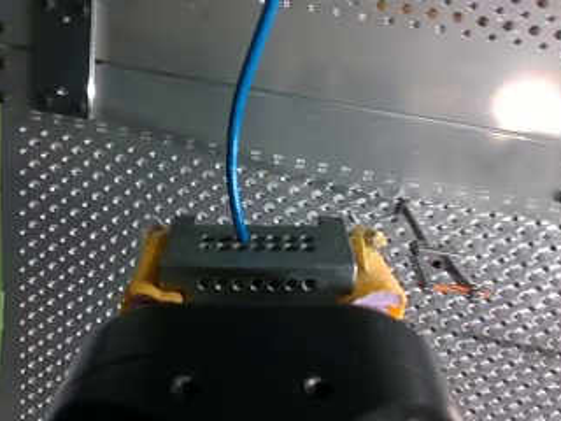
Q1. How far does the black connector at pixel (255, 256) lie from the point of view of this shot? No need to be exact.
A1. 12 cm

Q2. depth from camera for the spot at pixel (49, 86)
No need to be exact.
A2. 45 cm

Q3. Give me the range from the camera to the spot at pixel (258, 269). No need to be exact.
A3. 12 cm

